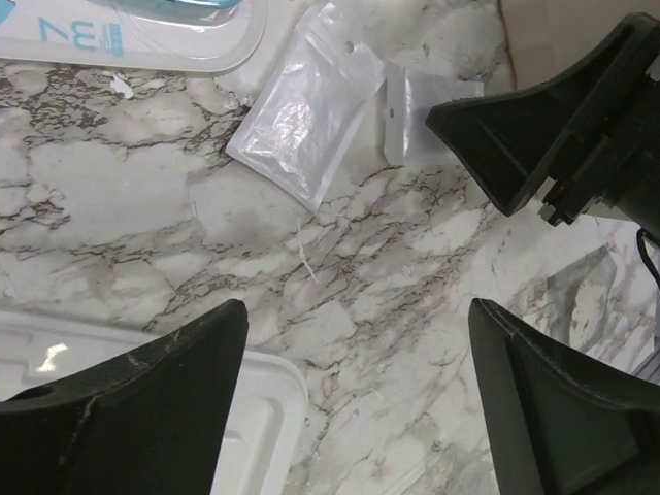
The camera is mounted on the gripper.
1. The lid @ (8, 351) would end up on which side, left or right, if the picture were turned through 360°?
1) right
2) left
2
2. Hooking the lid @ (8, 351) and towing it leftward across the picture would take it which way, away from the centre or toward the centre?
1) away from the centre
2) toward the centre
1
